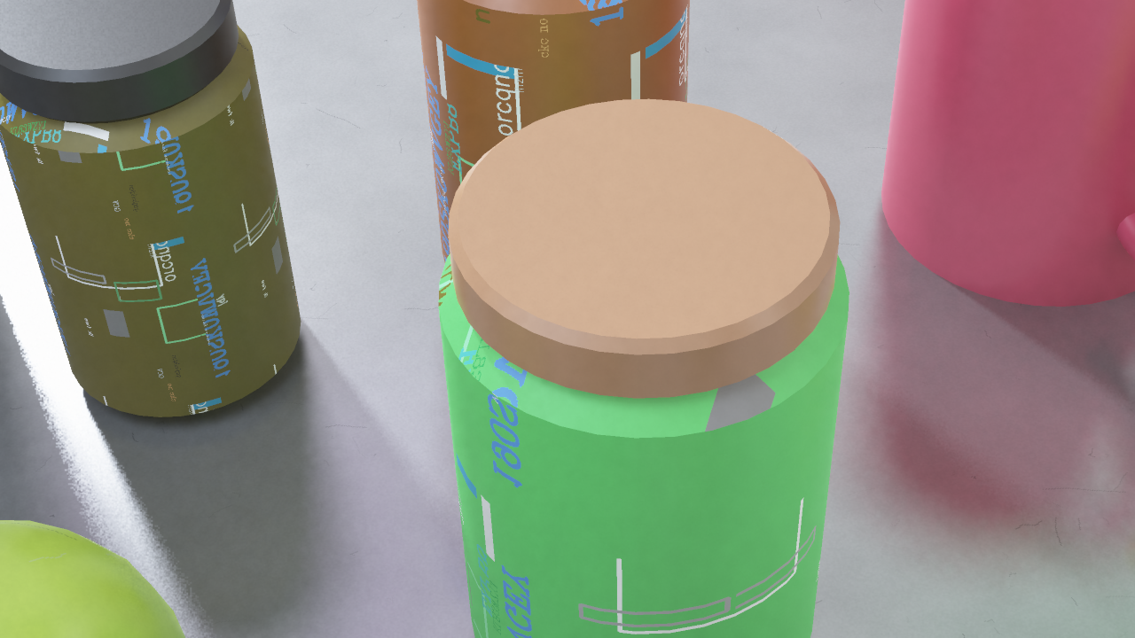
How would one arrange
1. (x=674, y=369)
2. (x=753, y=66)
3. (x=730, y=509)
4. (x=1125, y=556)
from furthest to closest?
(x=753, y=66) > (x=1125, y=556) > (x=730, y=509) > (x=674, y=369)

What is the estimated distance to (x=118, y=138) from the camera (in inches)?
15.96

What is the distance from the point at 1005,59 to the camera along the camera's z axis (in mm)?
448

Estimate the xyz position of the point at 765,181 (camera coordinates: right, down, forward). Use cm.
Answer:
(3.8, -2.7, 34.0)

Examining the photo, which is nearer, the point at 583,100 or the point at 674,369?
the point at 674,369

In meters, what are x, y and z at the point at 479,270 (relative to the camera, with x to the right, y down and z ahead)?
(-0.016, -0.009, 0.323)

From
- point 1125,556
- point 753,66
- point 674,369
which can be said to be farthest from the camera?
point 753,66

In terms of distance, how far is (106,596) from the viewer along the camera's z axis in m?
0.34

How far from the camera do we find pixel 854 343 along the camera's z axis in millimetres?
488

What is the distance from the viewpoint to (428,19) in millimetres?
441

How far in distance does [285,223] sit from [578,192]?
212mm

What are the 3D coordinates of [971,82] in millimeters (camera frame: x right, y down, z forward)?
(106, -62, 460)

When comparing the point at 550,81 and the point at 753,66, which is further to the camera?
the point at 753,66

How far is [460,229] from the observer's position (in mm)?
332

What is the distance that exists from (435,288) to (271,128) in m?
0.10

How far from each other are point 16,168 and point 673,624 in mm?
193

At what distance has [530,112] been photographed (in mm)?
439

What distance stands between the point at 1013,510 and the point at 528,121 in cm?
15.6

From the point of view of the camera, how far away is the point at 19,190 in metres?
0.43

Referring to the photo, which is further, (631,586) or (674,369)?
(631,586)

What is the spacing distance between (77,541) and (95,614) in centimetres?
2.4

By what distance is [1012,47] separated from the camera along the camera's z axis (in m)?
0.45

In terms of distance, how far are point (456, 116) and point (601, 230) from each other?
132mm
